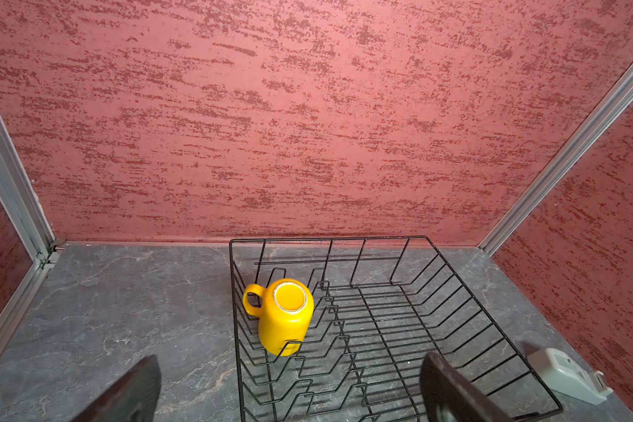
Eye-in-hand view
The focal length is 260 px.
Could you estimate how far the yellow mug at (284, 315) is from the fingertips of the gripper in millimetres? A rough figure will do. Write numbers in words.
Two hundred ninety-nine millimetres
